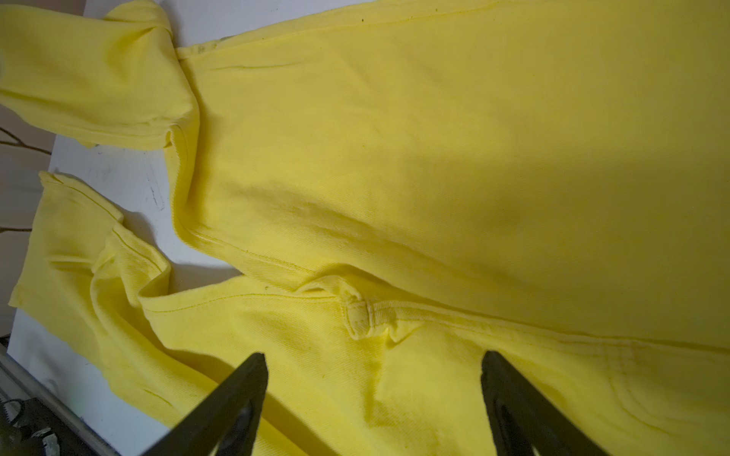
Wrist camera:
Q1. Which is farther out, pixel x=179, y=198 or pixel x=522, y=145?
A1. pixel x=179, y=198

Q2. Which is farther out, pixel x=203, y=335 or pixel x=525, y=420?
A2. pixel x=203, y=335

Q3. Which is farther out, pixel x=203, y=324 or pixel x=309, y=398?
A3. pixel x=203, y=324

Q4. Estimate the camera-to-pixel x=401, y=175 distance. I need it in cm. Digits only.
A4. 18.2

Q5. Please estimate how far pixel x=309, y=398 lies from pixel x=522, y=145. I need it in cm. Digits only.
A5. 21.6

